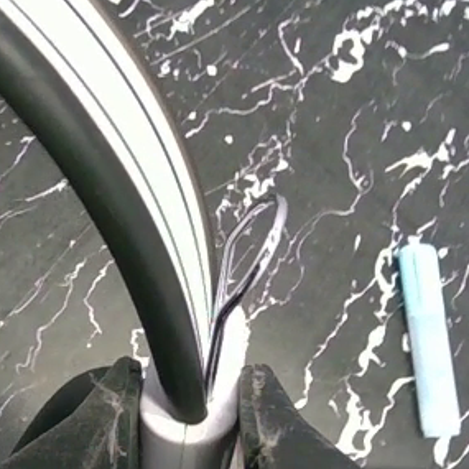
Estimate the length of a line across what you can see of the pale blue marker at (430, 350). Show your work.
Real size: about 12.4 cm
Edges: (413, 239), (444, 442)
Size in pixels = sqrt((444 - 413)^2 + (442 - 239)^2) = 205 px
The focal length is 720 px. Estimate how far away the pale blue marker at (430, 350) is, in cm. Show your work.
Distance from the camera = focal length * real size / size in pixels = 720 * 12.4 / 205 = 43.6 cm
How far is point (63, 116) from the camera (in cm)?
9.1
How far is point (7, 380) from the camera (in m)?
0.376
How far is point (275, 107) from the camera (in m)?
0.461
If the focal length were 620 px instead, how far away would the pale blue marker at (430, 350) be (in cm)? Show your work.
Distance from the camera = focal length * real size / size in pixels = 620 * 12.4 / 205 = 37.5 cm
